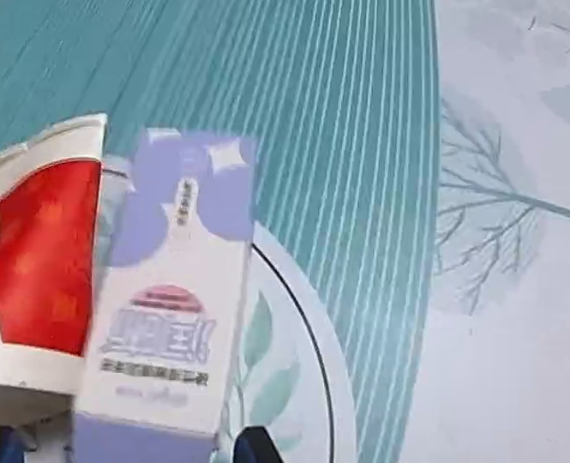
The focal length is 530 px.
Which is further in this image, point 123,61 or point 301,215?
point 123,61

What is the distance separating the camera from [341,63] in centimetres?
21.4

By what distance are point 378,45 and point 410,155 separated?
0.197 ft

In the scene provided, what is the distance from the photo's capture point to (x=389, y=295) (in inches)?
6.54

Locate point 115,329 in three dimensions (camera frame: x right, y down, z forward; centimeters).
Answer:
(-3.7, 2.2, 11.0)

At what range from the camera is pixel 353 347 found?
0.157 m

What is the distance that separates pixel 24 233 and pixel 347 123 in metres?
0.126

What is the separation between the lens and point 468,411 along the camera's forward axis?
0.491 ft

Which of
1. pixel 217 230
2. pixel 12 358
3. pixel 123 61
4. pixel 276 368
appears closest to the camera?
pixel 12 358

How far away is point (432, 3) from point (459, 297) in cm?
15.3

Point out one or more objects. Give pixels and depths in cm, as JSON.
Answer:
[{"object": "red paper cup", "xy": [3, 303], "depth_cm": 10.6}, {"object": "purple carton", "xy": [170, 346], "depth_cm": 11.1}]

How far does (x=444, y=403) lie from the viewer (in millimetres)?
151

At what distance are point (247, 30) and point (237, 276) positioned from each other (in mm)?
140

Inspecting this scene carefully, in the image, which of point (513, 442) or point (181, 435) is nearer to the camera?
point (181, 435)

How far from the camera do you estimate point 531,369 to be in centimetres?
15.7

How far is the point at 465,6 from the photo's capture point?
242 mm

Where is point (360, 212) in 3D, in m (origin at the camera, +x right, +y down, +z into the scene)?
(0.026, -0.007, 0.180)

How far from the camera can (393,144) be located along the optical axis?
19.5cm
